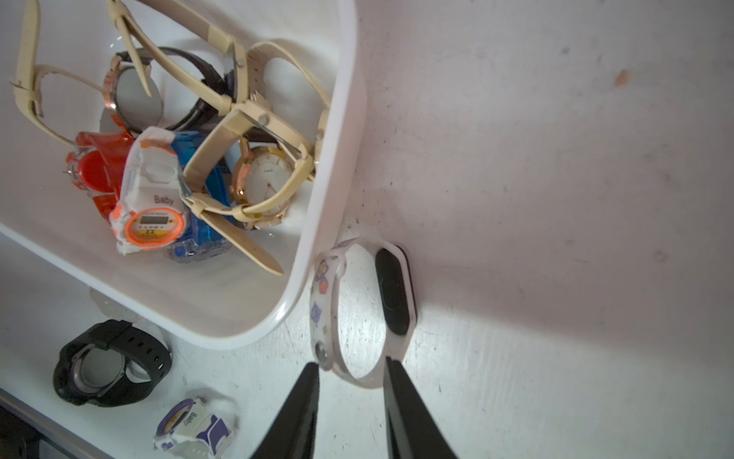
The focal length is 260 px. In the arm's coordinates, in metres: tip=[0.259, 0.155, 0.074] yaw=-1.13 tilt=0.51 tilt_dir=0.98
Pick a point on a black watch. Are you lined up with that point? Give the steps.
Black watch: pixel (90, 371)
Where the gripper would land: (385, 321)
Gap right in the image ≈ -0.232 m
Gap up in the image ≈ -0.059 m
Image right, in the arm's axes = (cos(yaw), sin(yaw)) = (cos(-1.13), sin(-1.13)) = (0.427, -0.904)
Image up, in the arm's axes = (-sin(yaw), cos(yaw)) = (0.904, 0.427)
Move = gap right × image right + gap up × image up = -0.232 × (0.427, -0.904) + (-0.059) × (0.904, 0.427) = (-0.152, 0.185) m
New position = tip + move = (0.259, 0.155) + (-0.152, 0.185) = (0.107, 0.340) m
Length of the move = √((-0.152)² + 0.185²) = 0.239 m
Lined up (within 0.02 m)? 0.239 ≥ 0.02, so no
